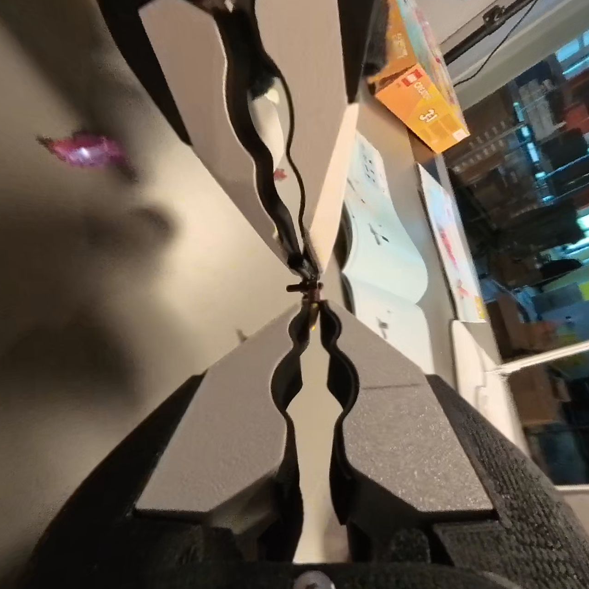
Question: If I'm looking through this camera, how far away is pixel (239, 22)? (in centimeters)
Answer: 14.2 centimeters.

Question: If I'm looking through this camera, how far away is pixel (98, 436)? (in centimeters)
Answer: 12.4 centimeters.

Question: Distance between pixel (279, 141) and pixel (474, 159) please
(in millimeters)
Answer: 4123 millimeters.

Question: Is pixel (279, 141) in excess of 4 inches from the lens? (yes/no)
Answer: Yes.

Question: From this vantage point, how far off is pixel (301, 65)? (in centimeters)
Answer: 12.5 centimeters.

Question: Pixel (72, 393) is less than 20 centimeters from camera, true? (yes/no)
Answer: Yes.

